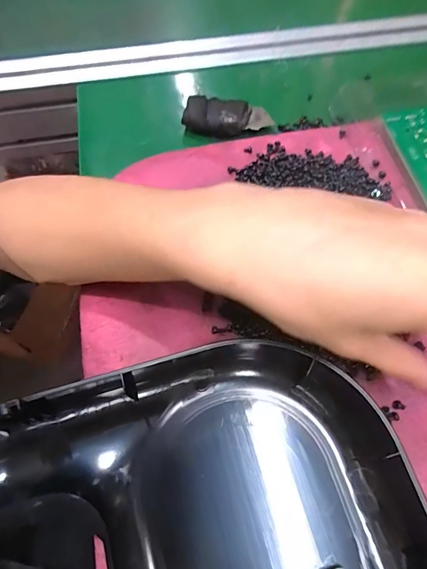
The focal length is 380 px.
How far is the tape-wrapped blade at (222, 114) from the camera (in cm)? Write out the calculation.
Opposite edges: (182, 114), (275, 124)
Physical span ≈ 7.6 cm
Span in the image = √((275 - 182)² + (124 - 114)²) = 94 px
Depth = focal length × physical span / span in the image = 380 × 7.6 / 94 = 30.7 cm
